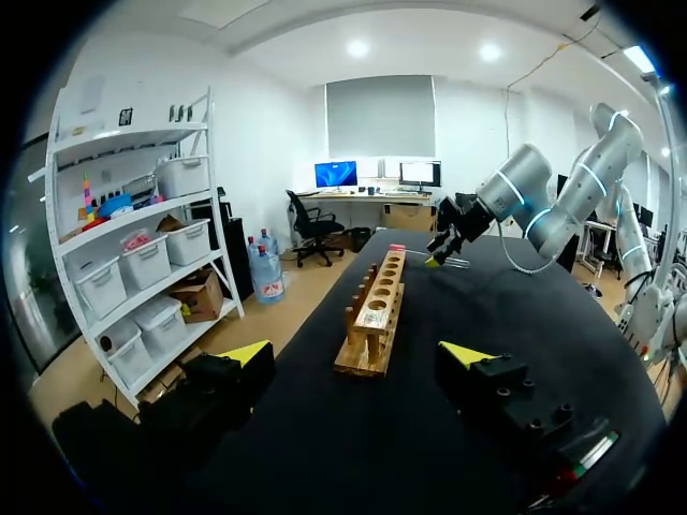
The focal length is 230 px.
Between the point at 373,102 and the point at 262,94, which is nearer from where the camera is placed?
the point at 262,94

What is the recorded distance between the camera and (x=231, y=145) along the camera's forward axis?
1.77m

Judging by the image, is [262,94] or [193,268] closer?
[193,268]

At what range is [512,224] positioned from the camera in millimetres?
2432

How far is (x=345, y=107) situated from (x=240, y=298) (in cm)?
263.1

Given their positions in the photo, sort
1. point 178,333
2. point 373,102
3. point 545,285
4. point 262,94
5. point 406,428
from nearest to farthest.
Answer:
point 406,428 < point 545,285 < point 178,333 < point 262,94 < point 373,102

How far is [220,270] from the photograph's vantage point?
61.32 inches

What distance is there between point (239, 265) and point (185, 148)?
1.14 metres

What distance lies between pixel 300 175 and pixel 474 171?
7.544ft

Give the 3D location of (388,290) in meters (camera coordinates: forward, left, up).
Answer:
(0.304, -0.046, -0.038)

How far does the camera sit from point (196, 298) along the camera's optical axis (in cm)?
119.6

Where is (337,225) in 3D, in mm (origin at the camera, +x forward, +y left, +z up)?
(2440, 179, 396)

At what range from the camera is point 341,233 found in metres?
3.18

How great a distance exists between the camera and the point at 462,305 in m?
0.40

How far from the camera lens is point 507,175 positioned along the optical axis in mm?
366

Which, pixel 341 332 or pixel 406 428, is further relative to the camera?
pixel 341 332

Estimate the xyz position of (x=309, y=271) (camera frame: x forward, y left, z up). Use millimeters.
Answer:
(2352, 467, -103)

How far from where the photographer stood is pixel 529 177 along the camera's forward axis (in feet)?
1.10

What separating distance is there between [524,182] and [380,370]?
0.44 meters

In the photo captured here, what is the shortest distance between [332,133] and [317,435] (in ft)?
10.51

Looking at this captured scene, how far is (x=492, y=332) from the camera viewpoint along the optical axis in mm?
316

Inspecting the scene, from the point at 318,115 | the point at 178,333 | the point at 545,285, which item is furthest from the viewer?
the point at 318,115

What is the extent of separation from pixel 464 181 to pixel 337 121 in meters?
1.83
